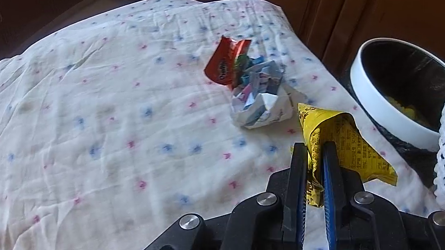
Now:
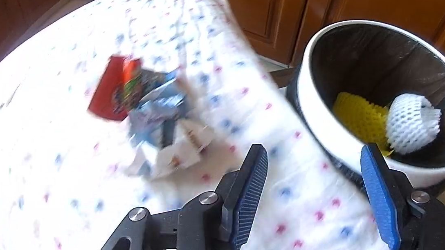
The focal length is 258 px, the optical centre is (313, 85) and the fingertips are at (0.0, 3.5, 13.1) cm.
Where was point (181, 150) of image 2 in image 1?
[285, 104]
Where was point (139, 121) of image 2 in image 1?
[253, 81]
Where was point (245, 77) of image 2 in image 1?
[313, 68]
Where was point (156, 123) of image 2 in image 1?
[263, 86]
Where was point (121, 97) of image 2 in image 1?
[226, 67]
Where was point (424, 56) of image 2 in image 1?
[435, 68]
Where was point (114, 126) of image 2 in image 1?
[214, 90]
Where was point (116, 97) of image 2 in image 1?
[221, 67]
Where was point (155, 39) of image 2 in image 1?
[235, 34]
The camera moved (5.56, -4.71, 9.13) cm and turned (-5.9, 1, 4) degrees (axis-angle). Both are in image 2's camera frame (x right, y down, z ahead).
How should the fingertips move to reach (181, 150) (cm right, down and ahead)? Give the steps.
Same point in image 1: (285, 104)
Lens distortion: too large to triangulate
Estimated depth: about 15.8 cm
Right of the camera: about -9.1 cm
Down from the camera: about 4.5 cm
Offset = (right, down, depth) - fingertips = (-9.1, 4.5, 15.8) - (0.0, 3.5, 13.1) = (-9.1, 1.0, 2.7) cm
Between the fingers? no
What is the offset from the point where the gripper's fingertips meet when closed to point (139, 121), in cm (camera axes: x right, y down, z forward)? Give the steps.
Same point in image 1: (253, 81)
Lens distortion: too large to triangulate
Estimated depth: about 14.3 cm
Right of the camera: about -11.7 cm
Down from the camera: about 2.4 cm
Offset = (right, down, depth) - fingertips = (-11.7, 2.4, 14.3) - (0.0, 3.5, 13.1) = (-11.7, -1.1, 1.2) cm
Between the fingers? no
